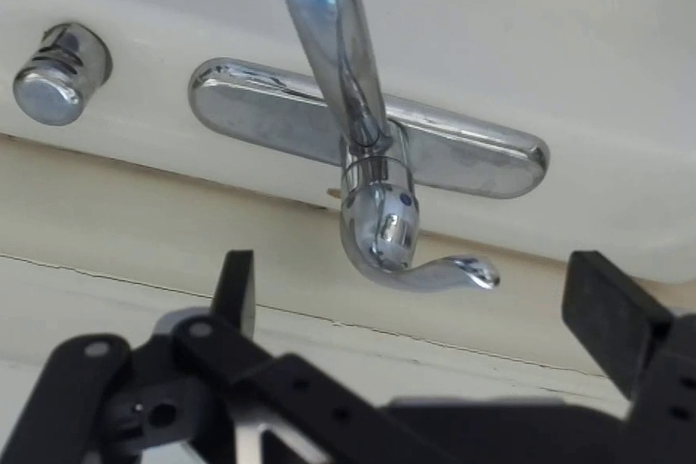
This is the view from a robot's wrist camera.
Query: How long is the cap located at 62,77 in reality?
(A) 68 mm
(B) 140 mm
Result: A
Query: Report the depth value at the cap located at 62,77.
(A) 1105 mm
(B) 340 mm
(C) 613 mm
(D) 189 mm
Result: B
